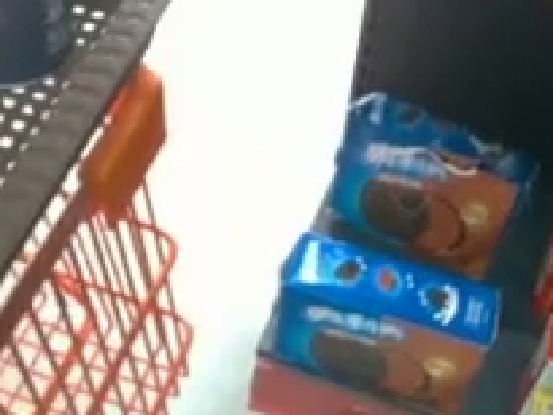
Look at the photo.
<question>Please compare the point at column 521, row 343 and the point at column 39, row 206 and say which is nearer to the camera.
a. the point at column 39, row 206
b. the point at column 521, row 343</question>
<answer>a</answer>
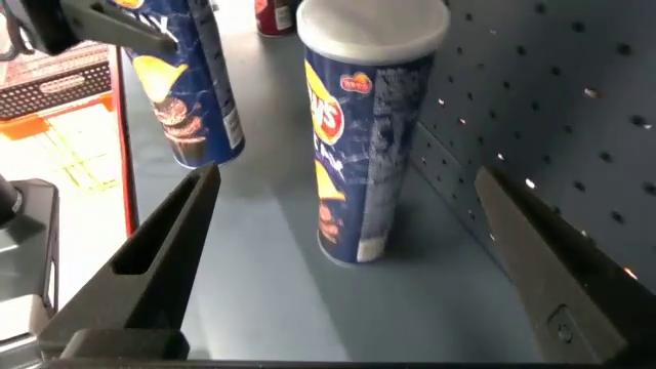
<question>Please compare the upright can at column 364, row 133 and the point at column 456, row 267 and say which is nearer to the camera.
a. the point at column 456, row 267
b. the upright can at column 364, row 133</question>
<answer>b</answer>
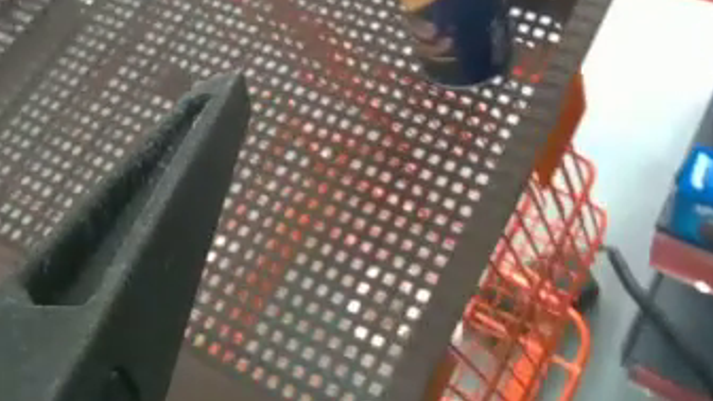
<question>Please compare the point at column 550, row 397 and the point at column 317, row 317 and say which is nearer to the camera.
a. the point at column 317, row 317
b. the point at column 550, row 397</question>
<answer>a</answer>
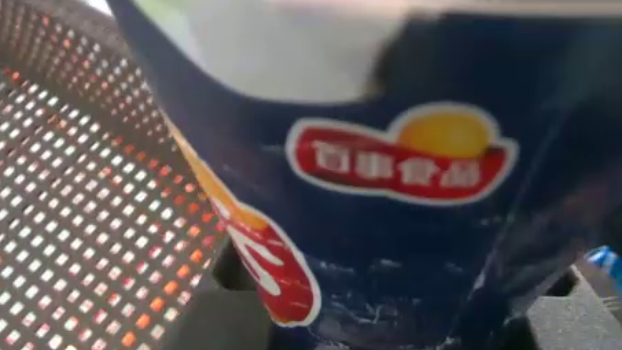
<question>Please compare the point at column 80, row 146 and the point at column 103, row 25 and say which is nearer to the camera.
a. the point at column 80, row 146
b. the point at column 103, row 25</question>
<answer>b</answer>
